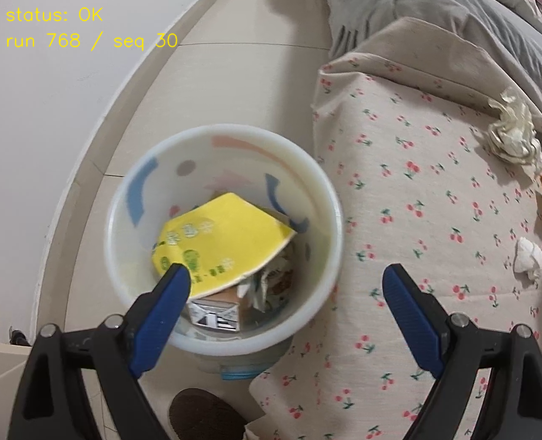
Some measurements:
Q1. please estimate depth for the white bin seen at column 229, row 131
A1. 22.0 cm.

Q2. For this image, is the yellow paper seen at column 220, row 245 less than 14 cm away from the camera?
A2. Nope.

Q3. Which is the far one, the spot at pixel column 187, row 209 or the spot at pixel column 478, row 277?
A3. The spot at pixel column 187, row 209.

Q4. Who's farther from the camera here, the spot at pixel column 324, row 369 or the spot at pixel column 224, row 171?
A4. The spot at pixel column 224, row 171.

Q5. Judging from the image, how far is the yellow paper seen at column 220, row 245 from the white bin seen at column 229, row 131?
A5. 10.0 cm.

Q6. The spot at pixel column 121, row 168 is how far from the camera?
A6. 56.7 cm.

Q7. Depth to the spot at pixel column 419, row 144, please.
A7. 20.4 cm.

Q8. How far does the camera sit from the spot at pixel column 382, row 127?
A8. 20.7 cm.

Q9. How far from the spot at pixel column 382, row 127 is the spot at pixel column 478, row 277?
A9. 15.8 cm.

